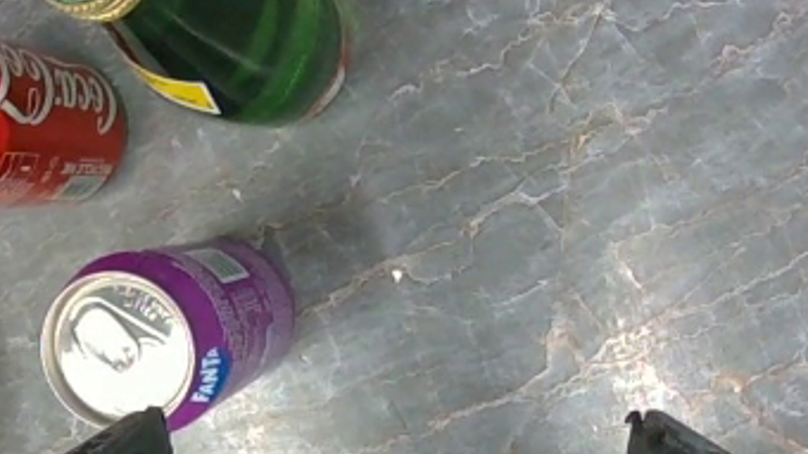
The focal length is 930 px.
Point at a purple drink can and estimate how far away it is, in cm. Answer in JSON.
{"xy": [172, 329], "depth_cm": 30.2}
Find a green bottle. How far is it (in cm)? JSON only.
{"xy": [212, 13], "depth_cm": 26.4}
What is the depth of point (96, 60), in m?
0.410
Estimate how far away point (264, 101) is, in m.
0.315
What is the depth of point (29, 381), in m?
0.438
